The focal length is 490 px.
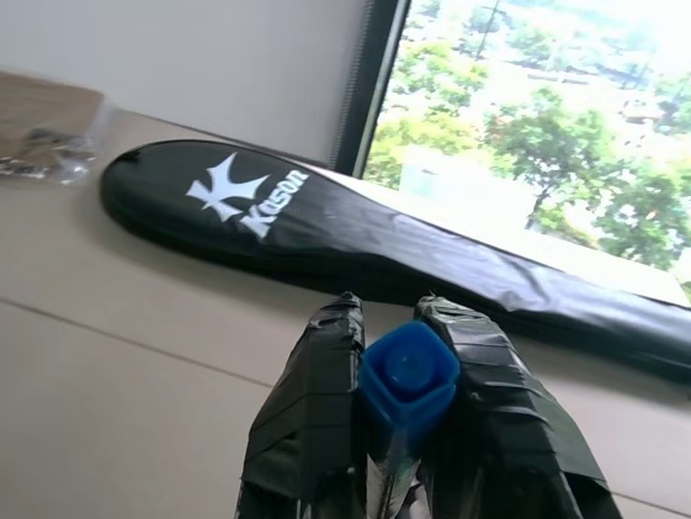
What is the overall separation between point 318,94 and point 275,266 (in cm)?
44.7

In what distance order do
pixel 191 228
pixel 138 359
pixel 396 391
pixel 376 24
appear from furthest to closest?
pixel 376 24
pixel 191 228
pixel 138 359
pixel 396 391

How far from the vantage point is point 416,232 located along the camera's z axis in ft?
1.665

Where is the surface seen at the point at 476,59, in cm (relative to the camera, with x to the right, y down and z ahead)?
(30.8, -47.1, 115.8)

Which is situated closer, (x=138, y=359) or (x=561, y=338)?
(x=138, y=359)

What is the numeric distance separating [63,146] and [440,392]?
541mm

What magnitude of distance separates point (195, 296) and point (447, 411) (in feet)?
1.227

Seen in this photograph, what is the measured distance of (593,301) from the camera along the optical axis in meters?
0.475

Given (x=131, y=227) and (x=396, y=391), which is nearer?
(x=396, y=391)

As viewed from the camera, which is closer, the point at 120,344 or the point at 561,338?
the point at 120,344

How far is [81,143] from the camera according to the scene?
0.502 meters

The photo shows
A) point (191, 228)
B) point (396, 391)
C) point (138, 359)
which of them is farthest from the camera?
point (191, 228)

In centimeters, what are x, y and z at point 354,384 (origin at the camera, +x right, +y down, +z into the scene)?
(0.1, 1.7, 6.7)

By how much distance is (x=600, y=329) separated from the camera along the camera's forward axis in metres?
0.449

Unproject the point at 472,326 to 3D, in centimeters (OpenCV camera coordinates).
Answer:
(2.1, 1.1, 8.0)

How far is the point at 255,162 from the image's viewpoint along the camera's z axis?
557 millimetres

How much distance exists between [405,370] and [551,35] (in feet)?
4.162

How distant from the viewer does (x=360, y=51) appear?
0.785m

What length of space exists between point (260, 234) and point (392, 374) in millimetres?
384

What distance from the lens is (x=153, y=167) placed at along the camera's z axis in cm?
50.1

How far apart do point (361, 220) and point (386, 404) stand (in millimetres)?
440

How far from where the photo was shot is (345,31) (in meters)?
0.755

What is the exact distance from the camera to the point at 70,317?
0.361 metres
